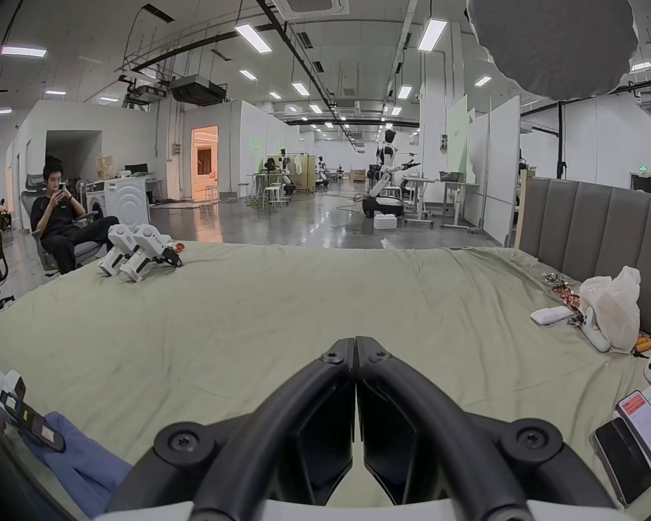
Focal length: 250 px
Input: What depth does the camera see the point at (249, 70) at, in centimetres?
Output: 564.3
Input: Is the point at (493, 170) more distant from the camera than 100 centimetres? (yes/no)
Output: yes
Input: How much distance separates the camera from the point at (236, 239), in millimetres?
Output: 3163
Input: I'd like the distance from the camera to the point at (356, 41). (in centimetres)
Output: 473.8
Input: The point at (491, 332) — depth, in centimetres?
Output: 43.7
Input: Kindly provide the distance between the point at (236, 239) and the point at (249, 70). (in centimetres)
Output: 591.9
